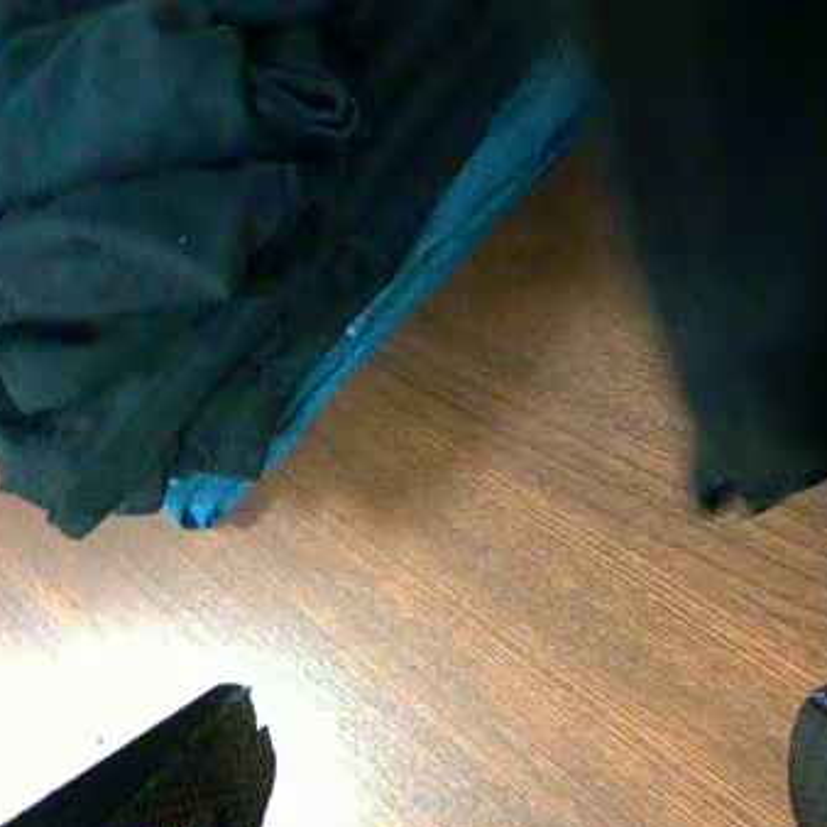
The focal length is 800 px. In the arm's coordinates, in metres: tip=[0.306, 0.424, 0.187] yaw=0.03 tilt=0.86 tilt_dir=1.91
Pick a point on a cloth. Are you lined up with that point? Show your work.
Cloth: at (539, 118)
Where the gripper would land if lowered straight down: (721, 744)
Offset right in the picture ≈ -0.053 m
Offset up in the picture ≈ 0.260 m
Picture right, in the arm's axes = (cos(yaw), sin(yaw)) = (cos(0.03), sin(0.03)) = (1.000, 0.030)
Picture up, in the arm's axes = (-sin(yaw), cos(yaw)) = (-0.030, 1.000)
Move = offset right × picture right + offset up × picture up = -0.053 × (1.000, 0.030) + 0.260 × (-0.030, 1.000) = (-0.061, 0.258) m
Target = tip + move = (0.306, 0.424) + (-0.061, 0.258) = (0.245, 0.682) m
Length of the move = √((-0.061)² + 0.258²) = 0.265 m
Lined up (within 0.02 m)? 0.265 ≥ 0.02, so no
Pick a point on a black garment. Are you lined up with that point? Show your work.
Black garment: at (126, 182)
Where the gripper would land if lowered straight down: (721, 744)
Offset right in the picture ≈ -0.154 m
Offset up in the picture ≈ 0.165 m
Picture right, in the arm's axes = (cos(yaw), sin(yaw)) = (cos(0.03), sin(0.03)) = (1.000, 0.030)
Picture up, in the arm's axes = (-sin(yaw), cos(yaw)) = (-0.030, 1.000)
Move = offset right × picture right + offset up × picture up = -0.154 × (1.000, 0.030) + 0.165 × (-0.030, 1.000) = (-0.159, 0.160) m
Target = tip + move = (0.306, 0.424) + (-0.159, 0.160) = (0.147, 0.584) m
Length of the move = √((-0.159)² + 0.160²) = 0.226 m
Lined up (within 0.02 m)? 0.226 ≥ 0.02, so no
